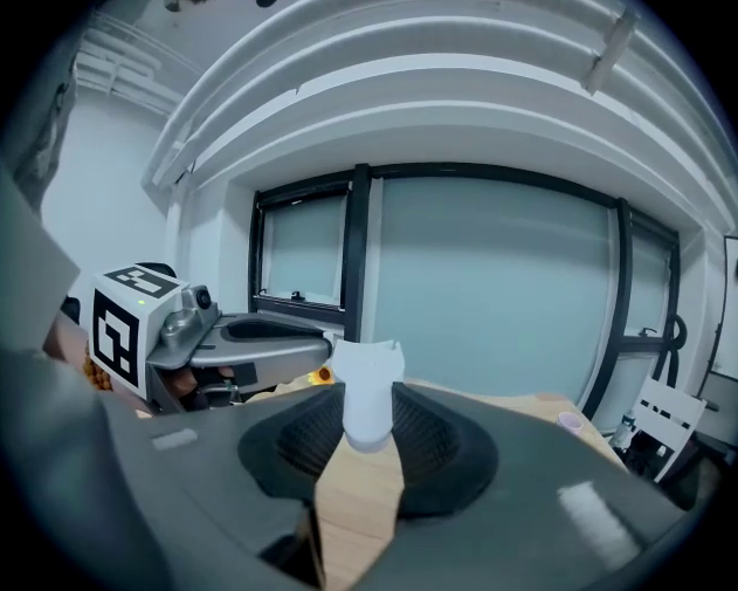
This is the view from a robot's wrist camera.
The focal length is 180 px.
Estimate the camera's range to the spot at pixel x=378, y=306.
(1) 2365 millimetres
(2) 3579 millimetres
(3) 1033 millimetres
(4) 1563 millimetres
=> (3) 1033 millimetres
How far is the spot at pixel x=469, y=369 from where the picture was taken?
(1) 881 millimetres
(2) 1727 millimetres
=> (1) 881 millimetres
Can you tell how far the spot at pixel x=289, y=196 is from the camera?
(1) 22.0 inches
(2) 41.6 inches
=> (2) 41.6 inches
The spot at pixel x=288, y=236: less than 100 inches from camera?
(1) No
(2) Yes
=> (2) Yes
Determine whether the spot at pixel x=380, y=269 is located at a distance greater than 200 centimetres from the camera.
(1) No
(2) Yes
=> (1) No
